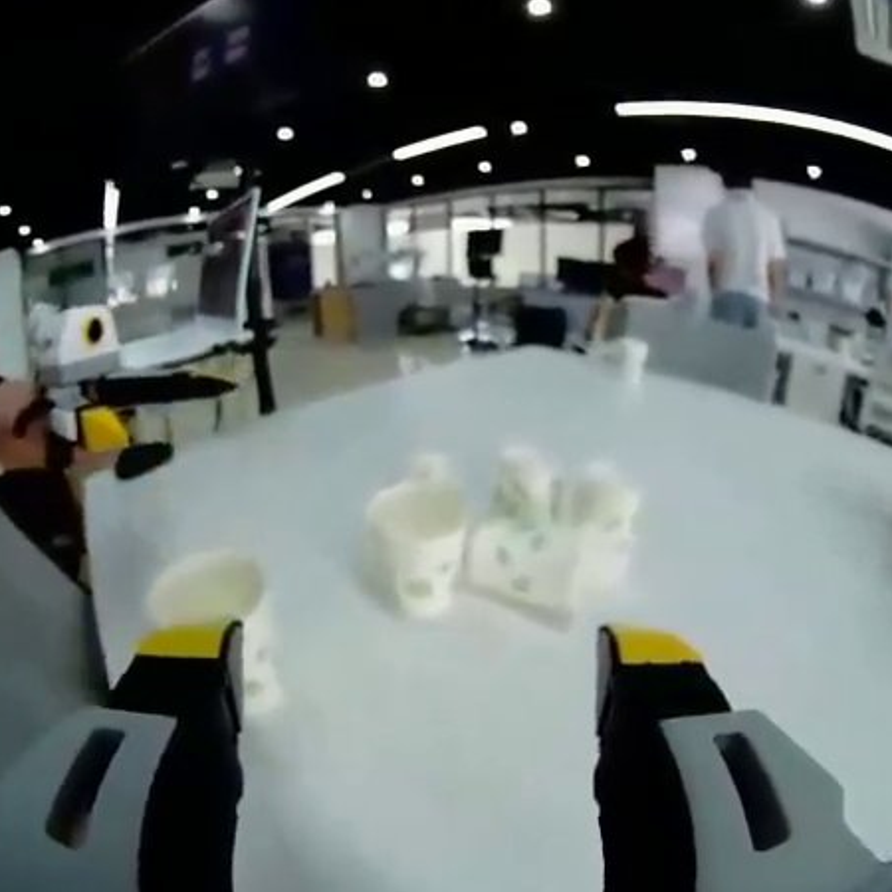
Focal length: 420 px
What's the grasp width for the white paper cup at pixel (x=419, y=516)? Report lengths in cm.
About 6.1 centimetres
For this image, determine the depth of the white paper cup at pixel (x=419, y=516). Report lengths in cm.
About 29.3 centimetres
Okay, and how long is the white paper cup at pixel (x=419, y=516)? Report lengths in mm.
About 101 millimetres
